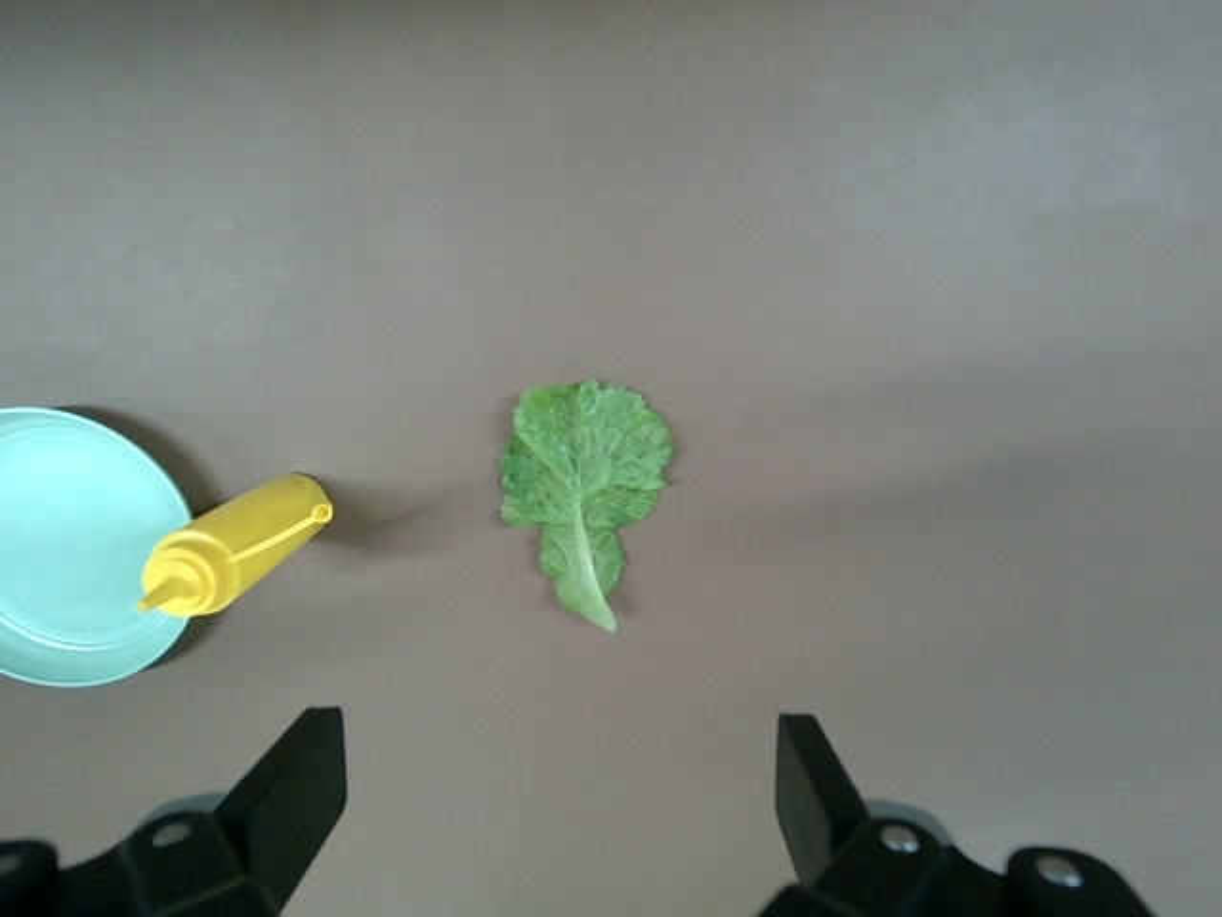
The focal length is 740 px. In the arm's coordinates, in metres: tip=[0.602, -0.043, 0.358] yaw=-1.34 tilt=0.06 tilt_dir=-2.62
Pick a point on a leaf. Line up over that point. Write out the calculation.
Leaf: at (587, 453)
Spot straight below the gripper: (585, 461)
Error right in the picture ~ 0.001 m
Error up in the picture ~ 0.005 m
Picture right, in the arm's axes = (cos(yaw), sin(yaw)) = (cos(-1.34), sin(-1.34)) = (0.229, -0.973)
Picture up, in the arm's axes = (-sin(yaw), cos(yaw)) = (0.973, 0.229)
Move = error right * picture right + error up * picture up = 0.001 * (0.229, -0.973) + 0.005 * (0.973, 0.229) = (0.005, 0.000) m
Goal = tip + move = (0.602, -0.043) + (0.005, 0.000) = (0.607, -0.043) m
Length of the move = sqrt(0.005**2 + 0.000**2) = 0.005 m
Lined up before the move (within 0.02 m)? 0.005 < 0.02, so yes
